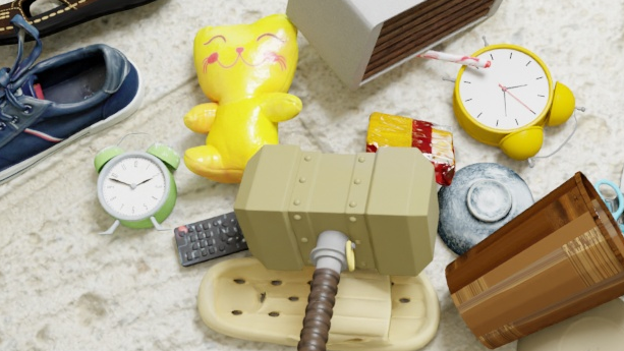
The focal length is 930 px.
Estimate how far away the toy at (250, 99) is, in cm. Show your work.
Endpoints: (238, 24), (238, 182)
Real size ≈ 17.5 cm
Apparent size = 182 - 24 = 158 px
Depth = focal length * real size / apparent size = 930 * 17.5 / 158 = 103.0 cm
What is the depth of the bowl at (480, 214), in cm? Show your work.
Endpoints: (438, 236), (520, 177)
Real size ≈ 11.0 cm
Apparent size = sqrt((520 - 438)^2 + (236 - 177)^2) = 101 px
Depth = focal length * real size / apparent size = 930 * 11.0 / 101 = 101.3 cm
